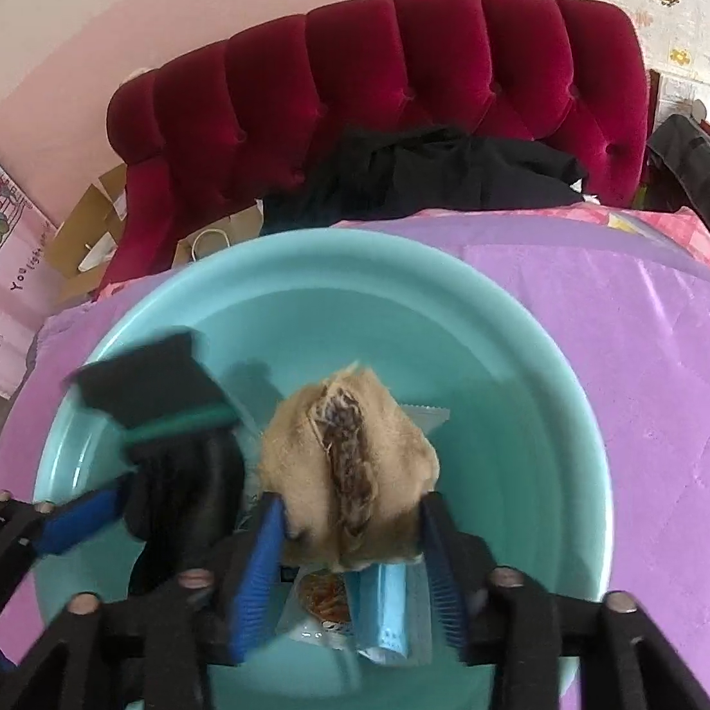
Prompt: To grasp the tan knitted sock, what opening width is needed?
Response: Looks like 5.1cm.

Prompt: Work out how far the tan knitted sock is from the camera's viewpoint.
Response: About 12.2cm from the camera.

